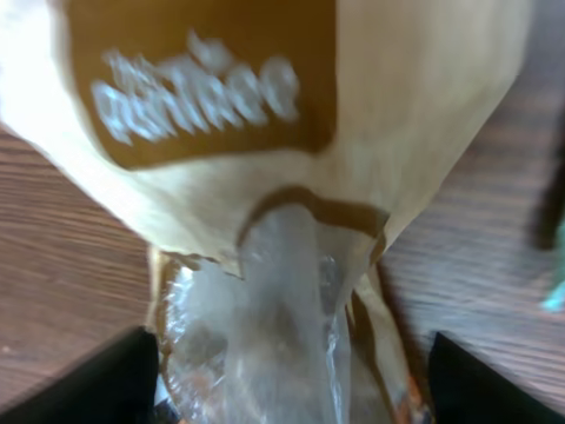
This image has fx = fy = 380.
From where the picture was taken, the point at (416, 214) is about 12.5cm away.
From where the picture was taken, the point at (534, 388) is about 13.9cm away.
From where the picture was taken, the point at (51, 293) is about 20.8cm away.
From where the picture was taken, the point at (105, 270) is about 18.6cm away.
